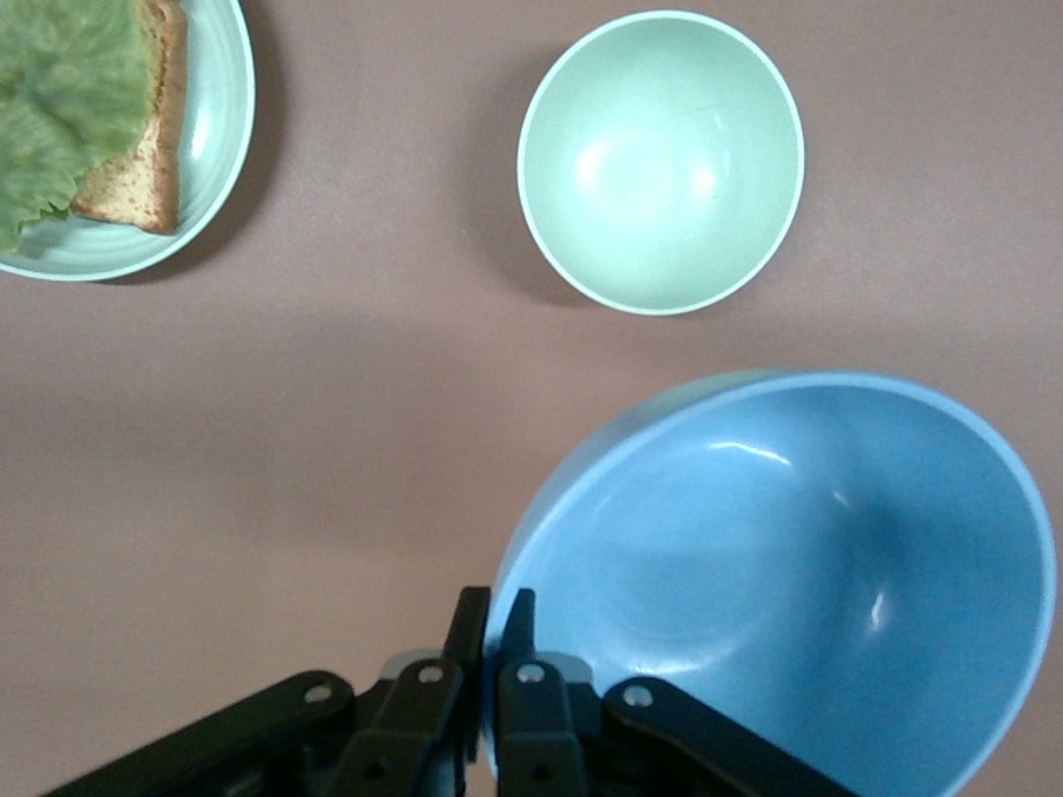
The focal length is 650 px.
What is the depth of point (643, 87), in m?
0.323
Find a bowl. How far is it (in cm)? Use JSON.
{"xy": [661, 145], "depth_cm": 33.7}
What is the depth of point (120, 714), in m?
0.408
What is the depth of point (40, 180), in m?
0.299
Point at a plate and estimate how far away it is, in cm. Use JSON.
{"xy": [72, 249], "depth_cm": 33.4}
